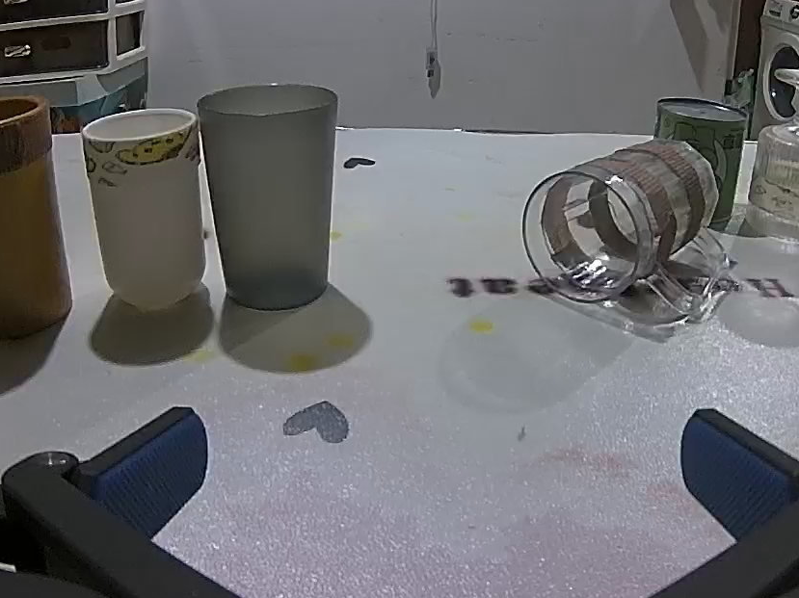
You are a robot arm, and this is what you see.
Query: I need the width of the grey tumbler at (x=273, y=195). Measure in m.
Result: Roughly 0.064 m.
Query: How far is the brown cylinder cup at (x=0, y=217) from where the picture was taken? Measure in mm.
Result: Maybe 305 mm.
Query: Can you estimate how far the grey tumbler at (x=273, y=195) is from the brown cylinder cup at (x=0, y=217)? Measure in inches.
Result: It's about 5.6 in.
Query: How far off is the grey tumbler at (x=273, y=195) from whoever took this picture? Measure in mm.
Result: I'd estimate 353 mm.
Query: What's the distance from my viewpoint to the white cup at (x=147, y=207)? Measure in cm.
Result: The depth is 34.0 cm.
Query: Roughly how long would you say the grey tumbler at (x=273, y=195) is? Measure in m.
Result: close to 0.123 m
